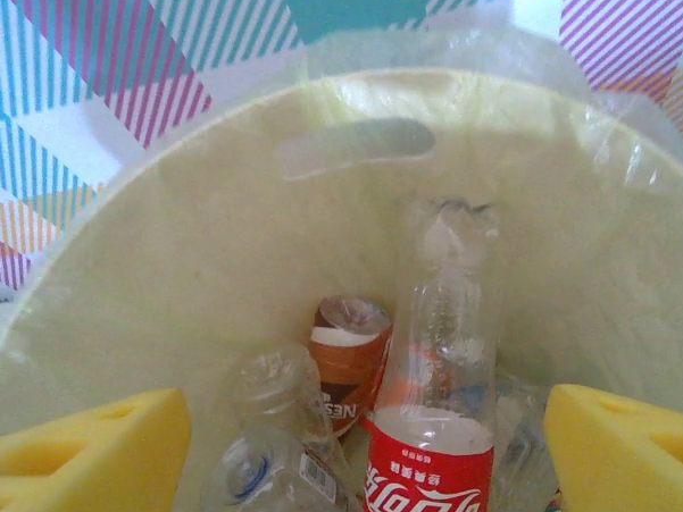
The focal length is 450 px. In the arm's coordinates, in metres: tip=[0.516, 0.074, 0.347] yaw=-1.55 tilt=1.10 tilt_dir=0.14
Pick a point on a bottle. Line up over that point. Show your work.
Bottle: at (433, 438)
Spot straight below the gripper: (431, 490)
Gap right in the picture ≈ 0.003 m
Gap up in the picture ≈ 0.020 m
Picture right, in the arm's axes = (cos(yaw), sin(yaw)) = (cos(-1.55), sin(-1.55)) = (0.021, -1.000)
Picture up, in the arm's axes = (-sin(yaw), cos(yaw)) = (1.000, 0.021)
Move = gap right × picture right + gap up × picture up = 0.003 × (0.021, -1.000) + 0.020 × (1.000, 0.021) = (0.020, -0.003) m
Target = tip + move = (0.516, 0.074) + (0.020, -0.003) = (0.536, 0.071) m
Length of the move = √(0.020² + (-0.003)²) = 0.02022 m
Lined up before the move (within 0.02 m)? 0.02022 ≥ 0.02, so no
